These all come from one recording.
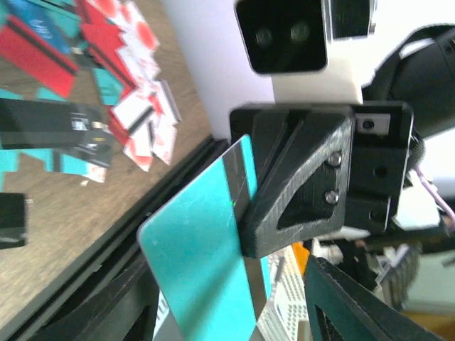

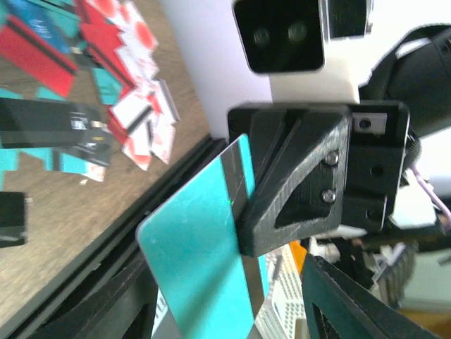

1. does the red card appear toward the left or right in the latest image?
Left
